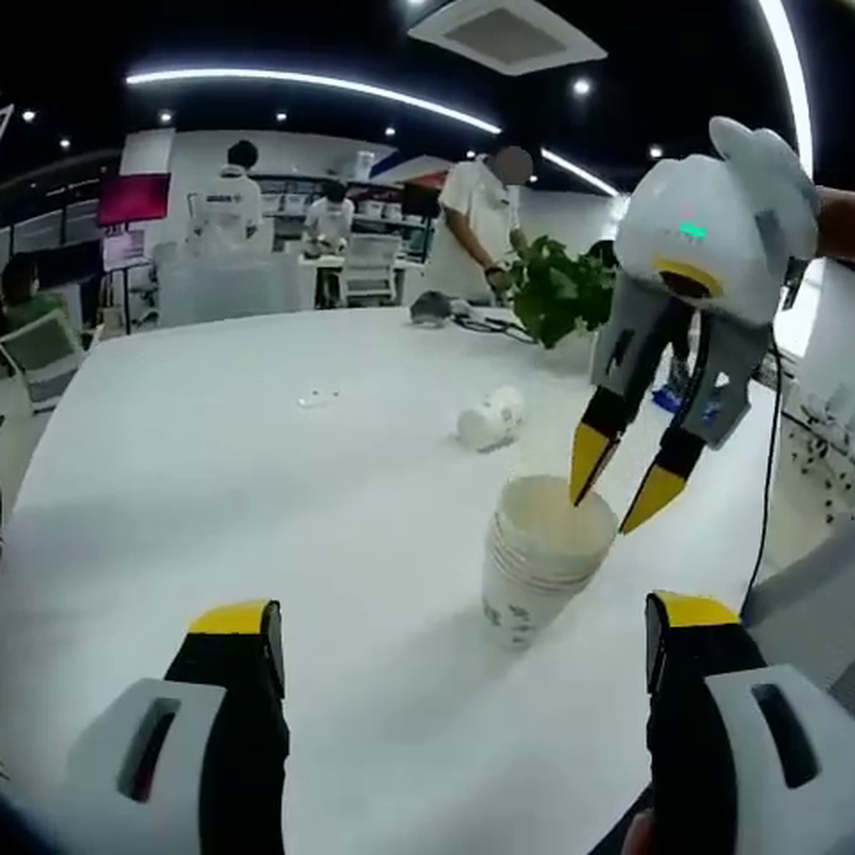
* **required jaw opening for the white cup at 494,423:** 6 cm
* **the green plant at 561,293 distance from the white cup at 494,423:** 43 cm
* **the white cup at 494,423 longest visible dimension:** 10 cm
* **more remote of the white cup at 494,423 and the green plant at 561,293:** The green plant
